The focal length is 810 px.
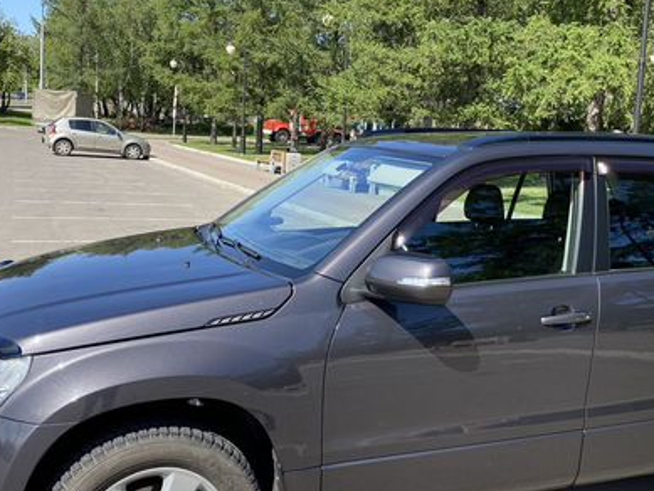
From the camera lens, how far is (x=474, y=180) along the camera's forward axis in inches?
132

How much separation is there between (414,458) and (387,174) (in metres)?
1.21

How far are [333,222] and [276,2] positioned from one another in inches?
1336

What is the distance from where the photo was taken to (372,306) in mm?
2976

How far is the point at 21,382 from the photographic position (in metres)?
2.66

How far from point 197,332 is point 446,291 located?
0.87m

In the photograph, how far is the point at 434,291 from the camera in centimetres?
280

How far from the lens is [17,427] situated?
2637 mm

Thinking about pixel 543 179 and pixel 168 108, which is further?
pixel 168 108

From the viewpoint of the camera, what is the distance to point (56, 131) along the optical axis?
3192 cm

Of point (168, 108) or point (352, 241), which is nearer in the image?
point (352, 241)

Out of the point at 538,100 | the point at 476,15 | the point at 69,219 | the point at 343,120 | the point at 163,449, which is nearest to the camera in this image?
the point at 163,449

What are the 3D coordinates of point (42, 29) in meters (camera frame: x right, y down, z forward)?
(-22.19, -16.93, 64.85)

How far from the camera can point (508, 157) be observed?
11.1ft

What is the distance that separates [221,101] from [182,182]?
1567 cm

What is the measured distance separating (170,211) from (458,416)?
12982 millimetres

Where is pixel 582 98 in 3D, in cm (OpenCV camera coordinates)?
(542, -312, 1680)

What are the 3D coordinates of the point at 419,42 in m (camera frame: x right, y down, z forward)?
(2.80, -6.11, 24.24)

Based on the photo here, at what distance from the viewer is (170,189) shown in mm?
20361

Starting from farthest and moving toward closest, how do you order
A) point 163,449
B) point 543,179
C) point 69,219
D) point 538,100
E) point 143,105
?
1. point 143,105
2. point 538,100
3. point 69,219
4. point 543,179
5. point 163,449

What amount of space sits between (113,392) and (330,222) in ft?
4.01

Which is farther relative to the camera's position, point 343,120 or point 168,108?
point 168,108

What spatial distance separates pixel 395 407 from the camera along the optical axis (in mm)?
3017
